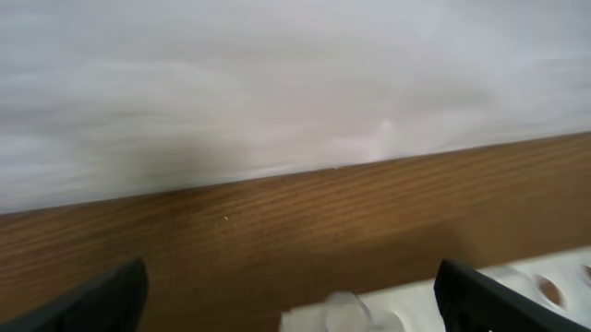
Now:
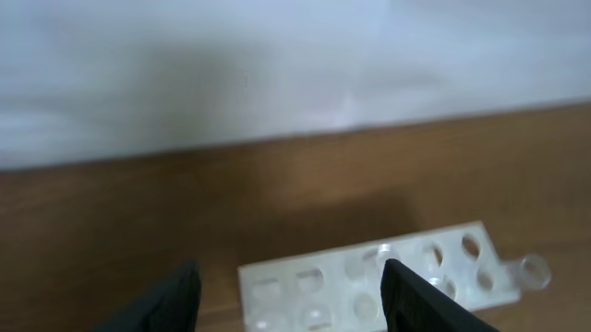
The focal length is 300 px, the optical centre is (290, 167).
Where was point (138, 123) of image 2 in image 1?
[143, 149]
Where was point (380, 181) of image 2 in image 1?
[425, 214]
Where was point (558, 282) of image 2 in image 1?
out of view
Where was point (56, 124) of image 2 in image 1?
[44, 149]
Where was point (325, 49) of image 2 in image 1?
[365, 57]
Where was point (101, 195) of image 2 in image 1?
[89, 242]
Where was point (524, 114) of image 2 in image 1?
[556, 141]
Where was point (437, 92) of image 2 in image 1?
[471, 115]
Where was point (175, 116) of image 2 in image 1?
[189, 141]
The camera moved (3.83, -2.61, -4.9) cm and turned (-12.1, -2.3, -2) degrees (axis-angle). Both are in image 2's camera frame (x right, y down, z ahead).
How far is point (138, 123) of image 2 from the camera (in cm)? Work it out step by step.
Match in image 1: (143, 149)
Lens distortion: small
Corrected for the turn = (143, 149) rotated by (12.1, 2.3, 2) degrees = (154, 79)
Disparity in y = 79 − 123 = -44 px
Pixels from centre = 79 − 167 = -88 px
Depth = (focal length × move down − pixels from centre × move ahead) ÷ disparity = (300 × (-2.61) − (-88) × (-4.9)) ÷ (-44) = (-783 − 431.2) ÷ (-44) = -1214.2 ÷ (-44) = 27.6 cm
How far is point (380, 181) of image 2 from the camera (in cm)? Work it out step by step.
Match in image 1: (425, 214)
Lens distortion: small
Corrected for the turn = (425, 214) rotated by (12.1, 2.3, 2) degrees = (437, 155)
Disparity in x = 437 − 380 = 57 px
Pixels from centre = 437 − 290 = 147 px
Depth = (focal length × move right − pixels from centre × move ahead) ÷ disparity = (300 × 3.83 − 147 × (-4.9)) ÷ 57 = (1149 − (-720.3)) ÷ 57 = 1869.3 ÷ 57 = 32.8 cm
